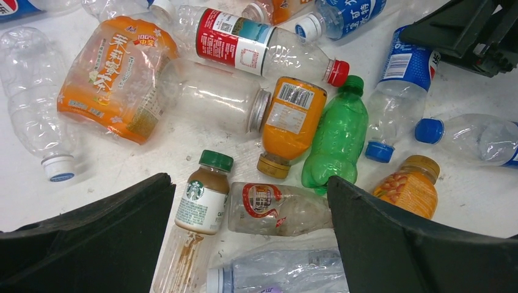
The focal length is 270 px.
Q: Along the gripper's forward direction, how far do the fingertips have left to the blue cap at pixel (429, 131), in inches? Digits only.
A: 5.5
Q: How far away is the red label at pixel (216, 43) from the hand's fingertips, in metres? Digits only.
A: 0.233
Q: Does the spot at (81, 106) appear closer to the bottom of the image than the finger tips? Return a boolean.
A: false
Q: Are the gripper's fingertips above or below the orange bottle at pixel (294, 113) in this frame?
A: below
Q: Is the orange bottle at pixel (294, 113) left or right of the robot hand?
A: right
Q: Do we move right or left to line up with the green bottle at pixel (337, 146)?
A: right
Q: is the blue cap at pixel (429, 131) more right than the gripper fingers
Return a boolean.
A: true
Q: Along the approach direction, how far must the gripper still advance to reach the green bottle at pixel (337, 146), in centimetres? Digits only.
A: 10.9
